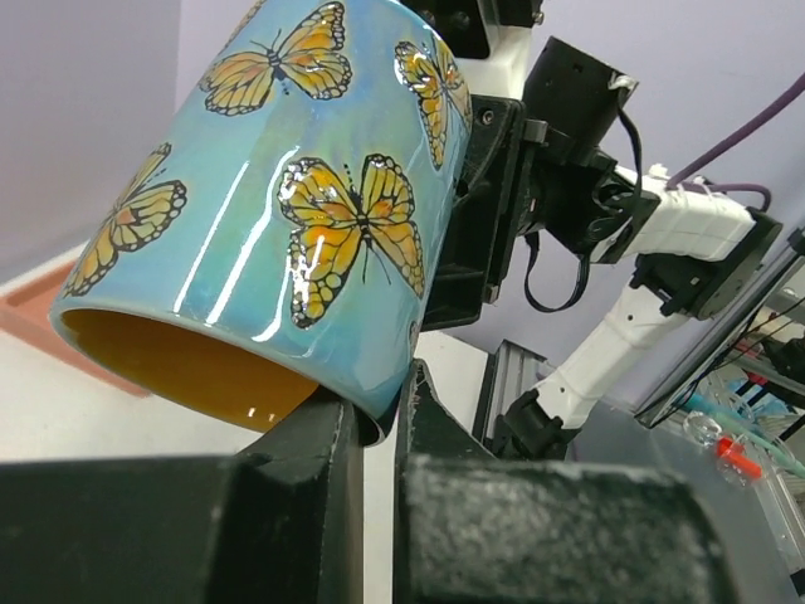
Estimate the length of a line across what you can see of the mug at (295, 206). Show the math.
Actual span ≈ 7.1 cm
Endpoints: (144, 162), (439, 249)
Span in pixels = sqrt((439 - 144)^2 + (249 - 162)^2) = 308 px
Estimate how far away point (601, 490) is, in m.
0.032
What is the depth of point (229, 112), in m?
0.106
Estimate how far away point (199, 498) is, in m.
0.032
